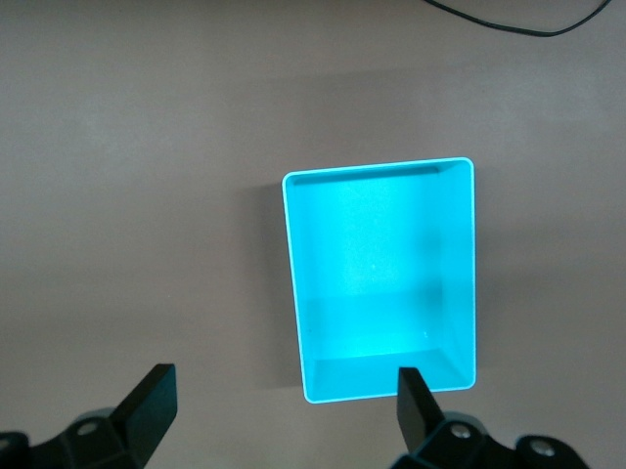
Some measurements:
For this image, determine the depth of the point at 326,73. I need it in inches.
about 21.6 inches
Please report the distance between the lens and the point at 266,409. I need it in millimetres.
about 638 millimetres
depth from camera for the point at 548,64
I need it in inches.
about 21.8 inches
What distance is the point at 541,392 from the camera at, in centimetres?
about 64.4 centimetres
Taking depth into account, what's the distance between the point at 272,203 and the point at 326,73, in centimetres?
about 20.6 centimetres
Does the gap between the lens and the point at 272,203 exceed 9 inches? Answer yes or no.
yes
